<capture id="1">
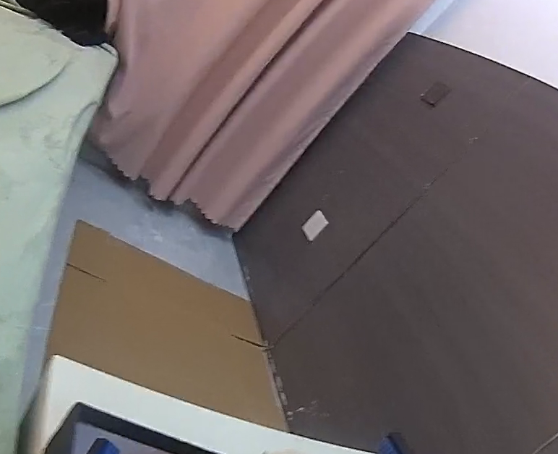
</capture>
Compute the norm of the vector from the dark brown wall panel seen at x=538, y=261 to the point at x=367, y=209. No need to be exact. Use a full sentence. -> As the crow flies, the dark brown wall panel seen at x=538, y=261 to the point at x=367, y=209 is 0.61 m.
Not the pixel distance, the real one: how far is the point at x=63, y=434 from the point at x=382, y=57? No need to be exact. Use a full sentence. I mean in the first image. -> A straight line from the point at x=63, y=434 to the point at x=382, y=57 would be 1.77 m long.
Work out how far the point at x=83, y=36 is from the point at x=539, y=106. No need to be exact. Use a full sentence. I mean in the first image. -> The Euclidean distance from the point at x=83, y=36 to the point at x=539, y=106 measures 1.30 m.
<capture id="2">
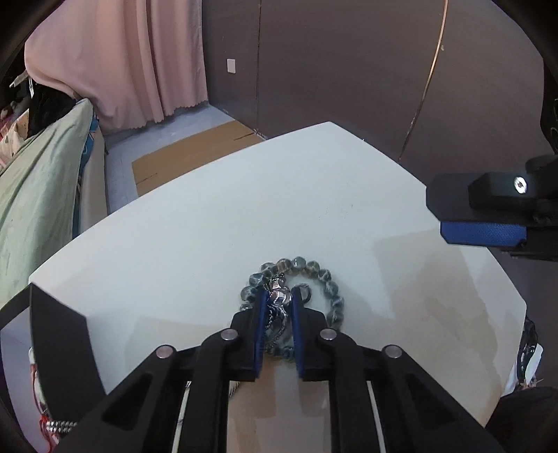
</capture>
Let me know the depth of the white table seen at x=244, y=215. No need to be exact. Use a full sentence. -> The camera is separated from the white table seen at x=244, y=215 by 0.16 m.
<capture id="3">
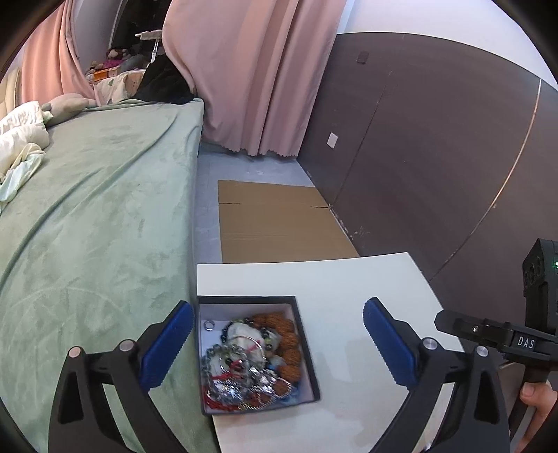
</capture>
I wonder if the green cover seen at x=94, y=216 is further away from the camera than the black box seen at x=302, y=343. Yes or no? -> yes
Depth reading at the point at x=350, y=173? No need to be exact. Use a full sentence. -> The point at x=350, y=173 lies at roughly 1.14 m from the camera.
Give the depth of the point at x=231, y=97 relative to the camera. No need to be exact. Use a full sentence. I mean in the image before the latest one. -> Seen from the camera, the point at x=231, y=97 lies at a depth of 1.08 m.
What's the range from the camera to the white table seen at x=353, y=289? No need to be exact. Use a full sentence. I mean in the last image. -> The estimated depth of the white table seen at x=353, y=289 from the camera is 0.33 m.
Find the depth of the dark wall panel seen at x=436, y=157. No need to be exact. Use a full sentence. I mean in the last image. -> The camera depth at the dark wall panel seen at x=436, y=157 is 0.62 m.
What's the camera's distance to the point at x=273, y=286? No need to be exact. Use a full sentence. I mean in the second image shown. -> Measured from the camera, the point at x=273, y=286 is 0.13 m away.
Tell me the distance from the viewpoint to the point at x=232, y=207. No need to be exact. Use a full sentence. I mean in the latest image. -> The camera depth at the point at x=232, y=207 is 1.13 m.
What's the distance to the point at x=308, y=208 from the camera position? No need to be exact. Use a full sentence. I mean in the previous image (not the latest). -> Measured from the camera, the point at x=308, y=208 is 0.17 m away.
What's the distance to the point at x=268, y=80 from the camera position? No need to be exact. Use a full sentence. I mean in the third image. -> The camera depth at the point at x=268, y=80 is 1.15 m.
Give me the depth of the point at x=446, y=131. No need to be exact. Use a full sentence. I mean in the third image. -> The image puts the point at x=446, y=131 at a depth of 0.55 m.
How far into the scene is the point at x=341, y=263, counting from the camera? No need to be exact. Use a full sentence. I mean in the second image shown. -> The range from the camera to the point at x=341, y=263 is 0.14 m.
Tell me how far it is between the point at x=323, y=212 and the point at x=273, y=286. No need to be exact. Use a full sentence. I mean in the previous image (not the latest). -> Measured point to point, the point at x=323, y=212 and the point at x=273, y=286 are 0.08 m apart.
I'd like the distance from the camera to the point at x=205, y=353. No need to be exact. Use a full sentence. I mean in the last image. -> Relative to the camera, the point at x=205, y=353 sits at a depth of 0.20 m.
